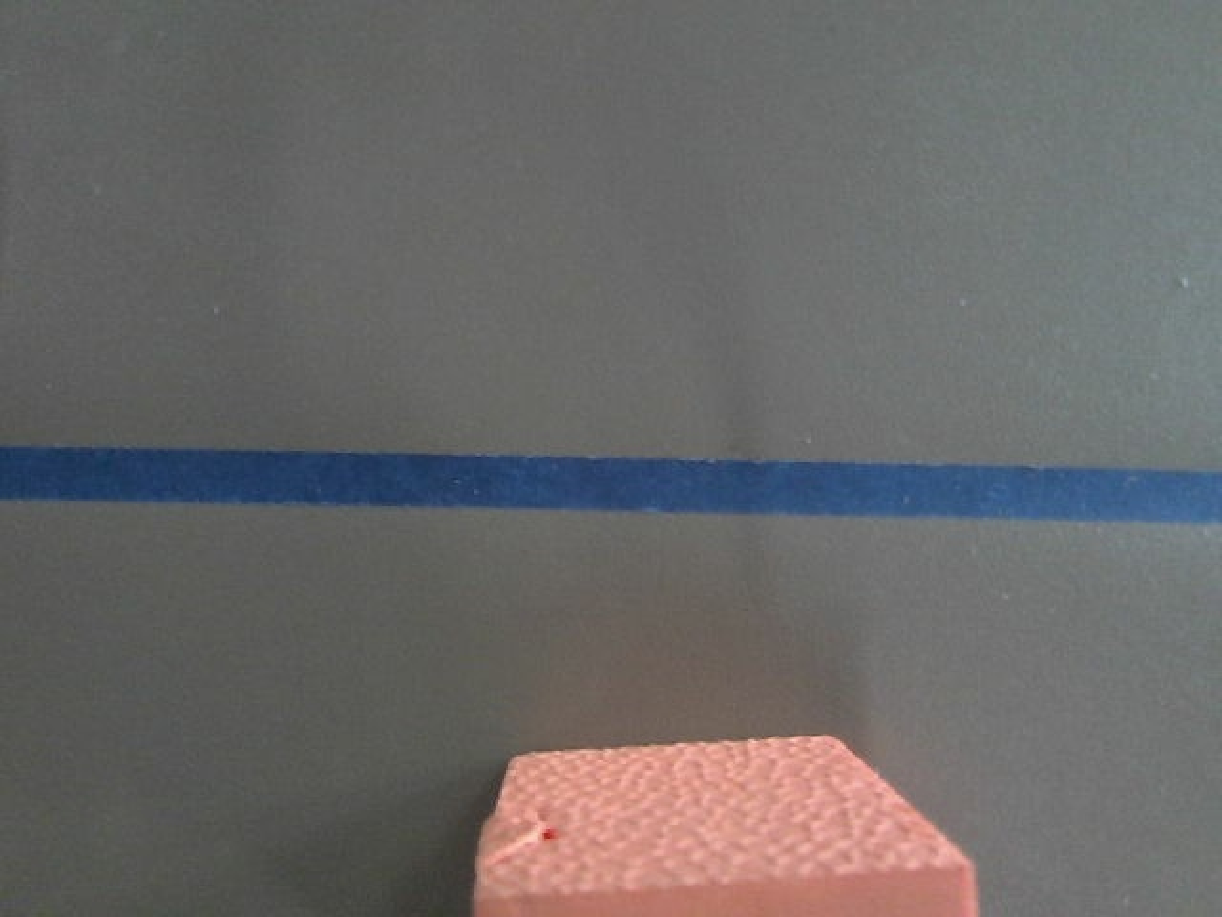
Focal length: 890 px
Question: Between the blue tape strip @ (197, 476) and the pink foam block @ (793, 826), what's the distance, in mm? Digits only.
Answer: 120

